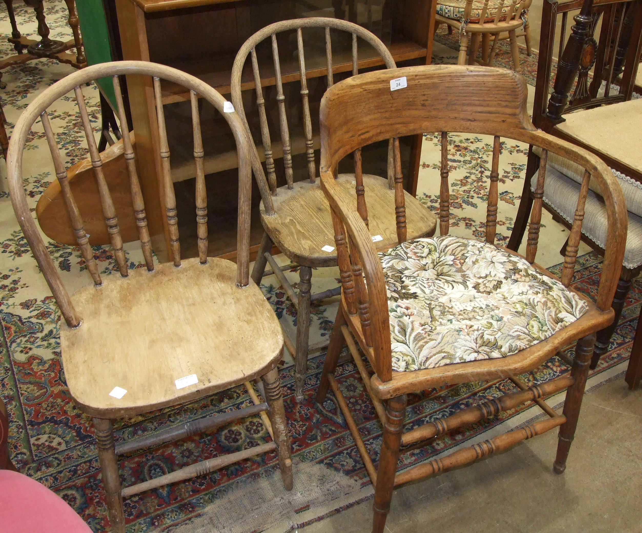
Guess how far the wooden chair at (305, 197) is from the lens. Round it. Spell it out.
two hundred six centimetres
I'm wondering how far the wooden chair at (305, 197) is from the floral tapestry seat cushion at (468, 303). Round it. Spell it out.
fifty-two centimetres
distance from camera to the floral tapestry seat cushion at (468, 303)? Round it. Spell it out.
one hundred seventy-two centimetres
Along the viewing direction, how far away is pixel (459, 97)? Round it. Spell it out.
one hundred eighty-one centimetres
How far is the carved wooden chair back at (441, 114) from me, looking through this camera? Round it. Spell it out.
one hundred eighty-three centimetres
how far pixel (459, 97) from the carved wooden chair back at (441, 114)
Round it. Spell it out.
five centimetres
